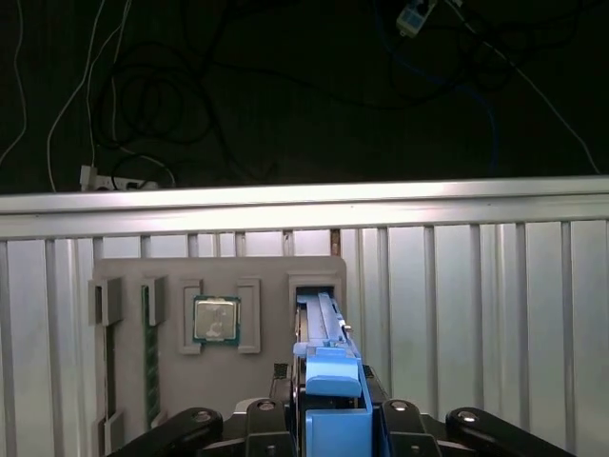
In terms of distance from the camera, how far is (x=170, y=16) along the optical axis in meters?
1.127

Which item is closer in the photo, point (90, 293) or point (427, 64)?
point (90, 293)

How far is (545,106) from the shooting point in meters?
1.157

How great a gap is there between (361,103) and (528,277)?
92.7cm

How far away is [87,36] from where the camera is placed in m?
1.136

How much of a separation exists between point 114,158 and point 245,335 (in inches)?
41.01

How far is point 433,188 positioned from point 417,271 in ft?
0.237

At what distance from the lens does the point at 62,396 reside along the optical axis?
0.315m

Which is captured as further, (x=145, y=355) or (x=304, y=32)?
(x=304, y=32)

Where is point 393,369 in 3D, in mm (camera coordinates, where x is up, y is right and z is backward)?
(-116, 76, -320)

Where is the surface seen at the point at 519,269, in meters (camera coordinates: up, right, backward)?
(-0.031, 0.185, -0.321)

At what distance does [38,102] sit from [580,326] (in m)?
1.422

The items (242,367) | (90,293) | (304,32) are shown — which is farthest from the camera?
(304,32)

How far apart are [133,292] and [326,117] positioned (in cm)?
94.9

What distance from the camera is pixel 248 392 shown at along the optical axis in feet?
1.012

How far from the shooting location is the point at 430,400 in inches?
12.63

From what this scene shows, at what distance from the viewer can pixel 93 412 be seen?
1.037ft

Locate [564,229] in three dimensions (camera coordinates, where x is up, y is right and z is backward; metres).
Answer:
(0.003, 0.225, -0.322)

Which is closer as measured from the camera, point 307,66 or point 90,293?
point 90,293

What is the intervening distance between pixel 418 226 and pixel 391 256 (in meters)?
0.034

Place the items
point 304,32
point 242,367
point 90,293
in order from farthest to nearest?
point 304,32
point 242,367
point 90,293

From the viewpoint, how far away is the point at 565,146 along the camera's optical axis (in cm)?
116.3

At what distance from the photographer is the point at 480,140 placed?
115.5 centimetres
